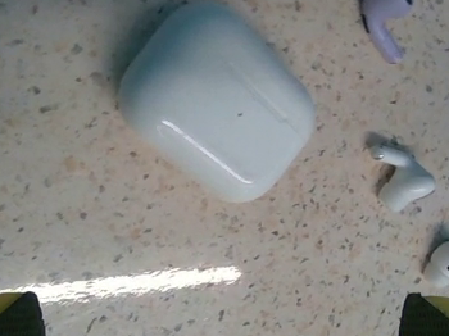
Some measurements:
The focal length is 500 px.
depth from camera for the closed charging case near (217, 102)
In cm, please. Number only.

14.0

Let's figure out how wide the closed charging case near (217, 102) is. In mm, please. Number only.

57

